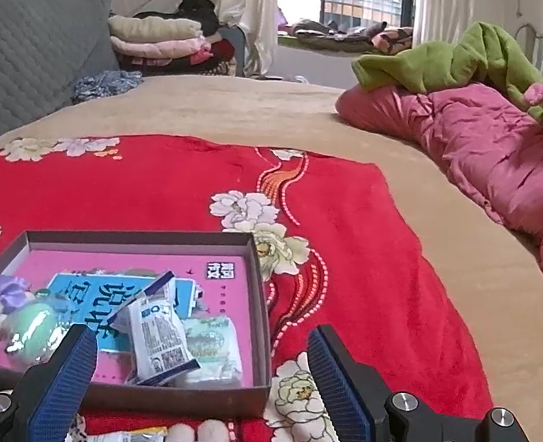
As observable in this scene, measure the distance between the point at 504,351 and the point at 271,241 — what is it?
0.33 m

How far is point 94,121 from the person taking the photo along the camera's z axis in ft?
3.01

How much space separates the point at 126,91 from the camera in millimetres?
1292

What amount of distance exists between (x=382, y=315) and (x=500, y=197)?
0.49 m

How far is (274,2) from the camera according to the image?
7.630 feet

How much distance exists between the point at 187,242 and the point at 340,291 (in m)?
0.19

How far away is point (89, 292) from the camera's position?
34.3cm

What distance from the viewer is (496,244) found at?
1.816ft

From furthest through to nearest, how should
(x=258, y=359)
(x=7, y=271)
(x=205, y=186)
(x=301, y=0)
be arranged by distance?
(x=301, y=0) > (x=205, y=186) > (x=7, y=271) > (x=258, y=359)

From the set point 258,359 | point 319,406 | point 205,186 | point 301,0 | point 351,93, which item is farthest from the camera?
point 301,0

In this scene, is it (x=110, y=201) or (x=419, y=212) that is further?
(x=419, y=212)

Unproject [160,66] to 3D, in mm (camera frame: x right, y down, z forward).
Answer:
(-568, -841, 1747)

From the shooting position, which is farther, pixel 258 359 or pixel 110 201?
pixel 110 201

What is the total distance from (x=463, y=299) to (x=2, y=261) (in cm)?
57.5

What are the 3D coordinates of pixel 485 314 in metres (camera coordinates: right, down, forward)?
(0.279, 0.112, 0.391)

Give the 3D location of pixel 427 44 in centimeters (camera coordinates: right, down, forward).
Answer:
(50.9, -54.1, 95.8)

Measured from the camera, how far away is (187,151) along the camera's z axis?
68.3 cm

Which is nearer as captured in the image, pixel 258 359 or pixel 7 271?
pixel 258 359

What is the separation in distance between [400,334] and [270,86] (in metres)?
1.41

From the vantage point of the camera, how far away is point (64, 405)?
7.5 cm

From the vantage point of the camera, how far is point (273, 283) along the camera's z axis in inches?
15.43

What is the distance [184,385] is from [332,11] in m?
3.74

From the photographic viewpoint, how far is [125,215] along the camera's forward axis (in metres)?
0.49
